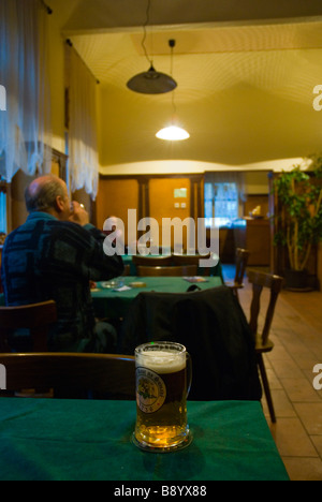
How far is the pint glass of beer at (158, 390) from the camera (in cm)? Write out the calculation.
Edge pixels: (163, 342), (162, 452)
Actual span ≈ 19.5 cm
Span in the image = √((163 − 162)² + (452 − 342)²) = 110 px
Focal length ≈ 370 px
Distance = focal length × actual span ÷ span in the image = 370 × 19.5 ÷ 110 = 65.6 cm
